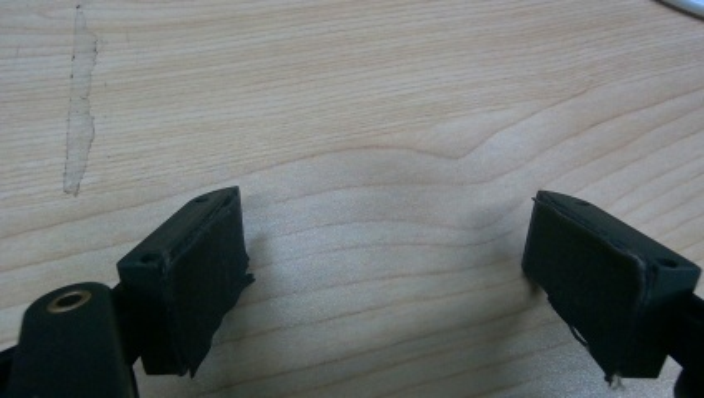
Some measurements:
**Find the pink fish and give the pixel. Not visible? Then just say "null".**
null

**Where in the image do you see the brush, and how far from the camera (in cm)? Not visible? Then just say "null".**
null

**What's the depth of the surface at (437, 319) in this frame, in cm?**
11.5

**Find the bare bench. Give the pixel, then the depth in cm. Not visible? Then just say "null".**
(374, 106), 15.5 centimeters

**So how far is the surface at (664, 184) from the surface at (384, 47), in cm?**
12.8

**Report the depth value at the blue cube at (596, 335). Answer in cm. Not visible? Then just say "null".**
null

